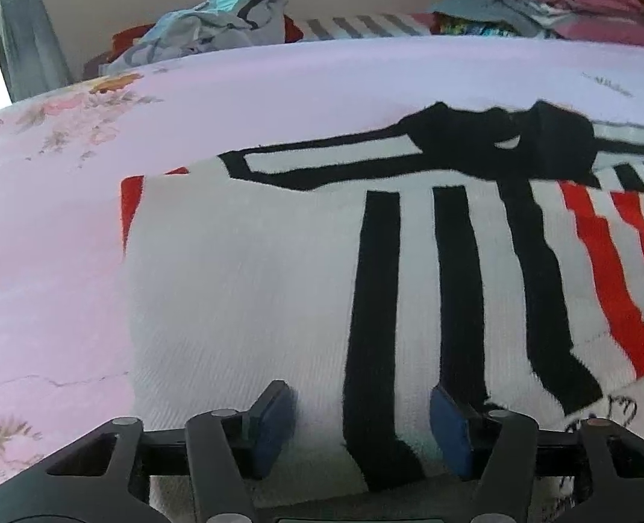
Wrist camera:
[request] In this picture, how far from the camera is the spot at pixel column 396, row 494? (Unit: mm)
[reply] Looks like 131 millimetres.
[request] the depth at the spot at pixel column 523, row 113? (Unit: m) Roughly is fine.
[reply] It's 0.32 metres away.
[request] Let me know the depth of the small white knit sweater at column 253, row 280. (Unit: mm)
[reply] Roughly 192 millimetres.
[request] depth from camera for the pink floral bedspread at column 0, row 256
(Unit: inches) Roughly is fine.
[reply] About 9 inches.
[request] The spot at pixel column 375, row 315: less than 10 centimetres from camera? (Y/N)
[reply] N
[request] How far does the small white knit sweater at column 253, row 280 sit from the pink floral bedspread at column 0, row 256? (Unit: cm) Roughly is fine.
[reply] About 18 centimetres, straight-line.
